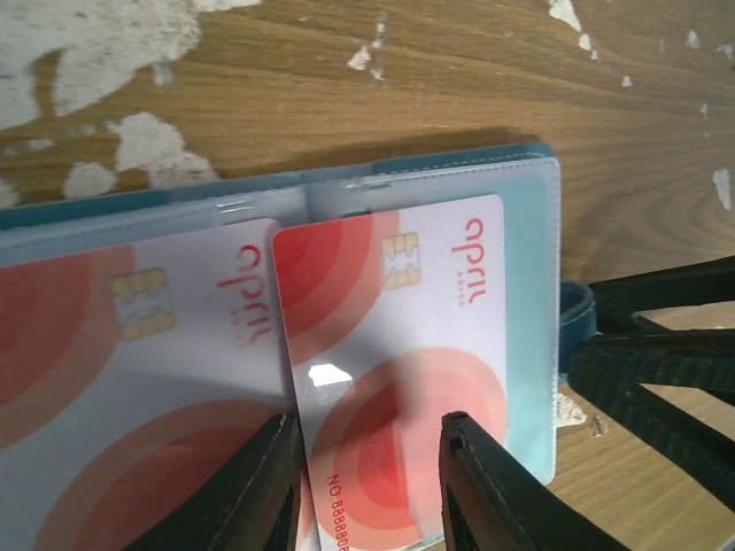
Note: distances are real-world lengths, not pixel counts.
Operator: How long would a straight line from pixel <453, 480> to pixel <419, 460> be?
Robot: 0.8in
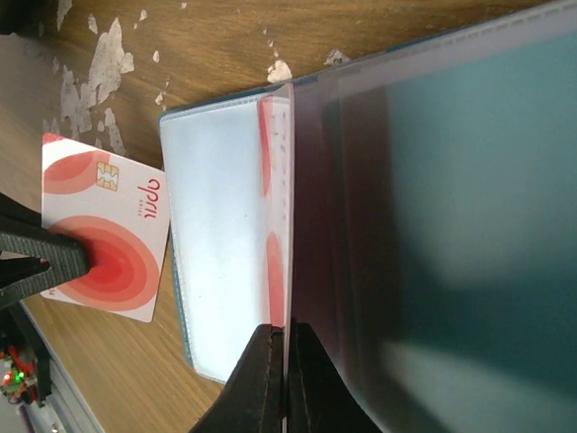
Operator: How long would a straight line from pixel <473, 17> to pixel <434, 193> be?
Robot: 1.4in
